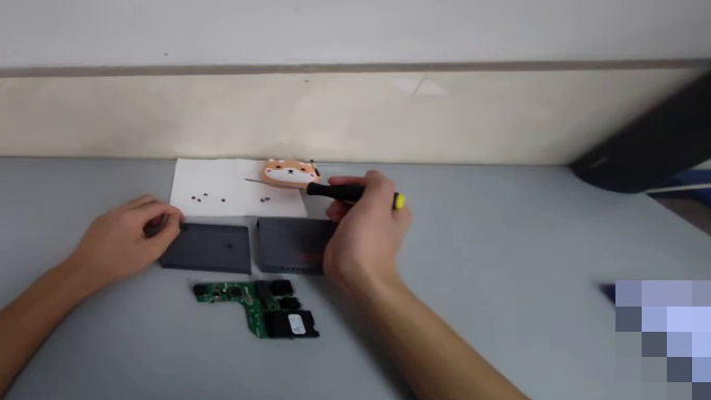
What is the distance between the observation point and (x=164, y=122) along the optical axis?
0.357 meters

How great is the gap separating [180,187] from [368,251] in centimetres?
23.5

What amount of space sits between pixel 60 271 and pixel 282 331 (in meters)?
0.212

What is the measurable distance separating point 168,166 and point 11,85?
0.818 feet

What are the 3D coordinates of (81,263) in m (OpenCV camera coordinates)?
(-0.234, 0.092, 0.256)

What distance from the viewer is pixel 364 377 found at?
33.2 centimetres

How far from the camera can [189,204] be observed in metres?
0.386

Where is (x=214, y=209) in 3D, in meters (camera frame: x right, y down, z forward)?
(-0.153, 0.023, 0.395)

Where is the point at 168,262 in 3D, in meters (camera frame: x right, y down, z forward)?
(-0.177, 0.096, 0.327)

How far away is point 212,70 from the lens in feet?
1.066

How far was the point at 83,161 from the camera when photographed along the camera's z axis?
0.377 m

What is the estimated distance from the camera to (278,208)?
431 millimetres

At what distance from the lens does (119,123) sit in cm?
33.6

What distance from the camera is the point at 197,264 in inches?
13.41

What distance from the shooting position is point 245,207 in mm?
413
